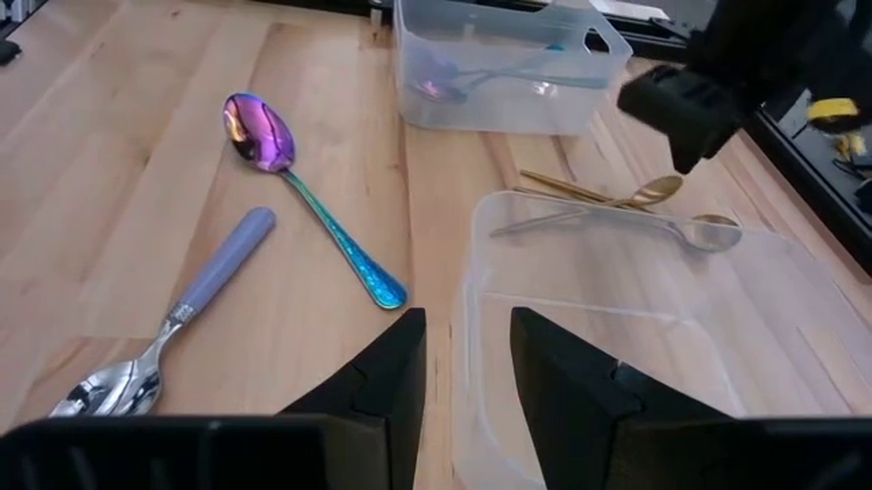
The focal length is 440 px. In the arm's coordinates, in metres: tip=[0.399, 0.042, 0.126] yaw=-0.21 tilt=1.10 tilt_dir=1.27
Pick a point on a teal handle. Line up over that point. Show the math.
Teal handle: at (386, 290)
Spot straight below the gripper: (405, 475)
Error right in the picture ≈ -0.017 m
Error up in the picture ≈ 0.101 m
Picture right, in the arm's axes = (cos(yaw), sin(yaw)) = (cos(-0.21), sin(-0.21)) = (0.978, -0.208)
Picture up, in the arm's axes = (-sin(yaw), cos(yaw)) = (0.208, 0.978)
Move = error right × picture right + error up × picture up = -0.017 × (0.978, -0.208) + 0.101 × (0.208, 0.978) = (0.004, 0.102) m
Goal = tip + move = (0.399, 0.042) + (0.004, 0.102) = (0.403, 0.144) m
Distance to move = √(0.004² + 0.102²) = 0.102 m
Lined up before moving (within 0.02 m)? 0.102 ≥ 0.02, so no
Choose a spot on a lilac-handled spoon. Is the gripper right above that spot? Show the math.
Lilac-handled spoon: at (119, 392)
Spot straight below the gripper: (405, 475)
Error right in the picture ≈ -0.133 m
Error up in the picture ≈ 0.024 m
Picture right, in the arm's axes = (cos(yaw), sin(yaw)) = (cos(-0.21), sin(-0.21)) = (0.978, -0.208)
Picture up, in the arm's axes = (-sin(yaw), cos(yaw)) = (0.208, 0.978)
Move = error right × picture right + error up × picture up = -0.133 × (0.978, -0.208) + 0.024 × (0.208, 0.978) = (-0.125, 0.051) m
Goal = tip + move = (0.399, 0.042) + (-0.125, 0.051) = (0.274, 0.093) m
Distance to move = √((-0.125)² + 0.051²) = 0.135 m
Lined up (within 0.02 m)? 0.135 ≥ 0.02, so no
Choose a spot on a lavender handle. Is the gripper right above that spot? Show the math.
Lavender handle: at (255, 225)
Spot straight below the gripper: (405, 475)
Error right in the picture ≈ -0.103 m
Error up in the picture ≈ 0.140 m
Picture right, in the arm's axes = (cos(yaw), sin(yaw)) = (cos(-0.21), sin(-0.21)) = (0.978, -0.208)
Picture up, in the arm's axes = (-sin(yaw), cos(yaw)) = (0.208, 0.978)
Move = error right × picture right + error up × picture up = -0.103 × (0.978, -0.208) + 0.140 × (0.208, 0.978) = (-0.072, 0.158) m
Goal = tip + move = (0.399, 0.042) + (-0.072, 0.158) = (0.327, 0.200) m
Distance to move = √((-0.072)² + 0.158²) = 0.174 m
Lined up (within 0.02 m)? 0.174 ≥ 0.02, so no
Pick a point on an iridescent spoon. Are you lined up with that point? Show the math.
Iridescent spoon: at (259, 134)
Spot straight below the gripper: (405, 475)
Error right in the picture ≈ -0.116 m
Error up in the picture ≈ 0.208 m
Picture right, in the arm's axes = (cos(yaw), sin(yaw)) = (cos(-0.21), sin(-0.21)) = (0.978, -0.208)
Picture up, in the arm's axes = (-sin(yaw), cos(yaw)) = (0.208, 0.978)
Move = error right × picture right + error up × picture up = -0.116 × (0.978, -0.208) + 0.208 × (0.208, 0.978) = (-0.070, 0.228) m
Goal = tip + move = (0.399, 0.042) + (-0.070, 0.228) = (0.329, 0.270) m
Distance to move = √((-0.070)² + 0.228²) = 0.239 m
Lined up (within 0.02 m)? 0.239 ≥ 0.02, so no
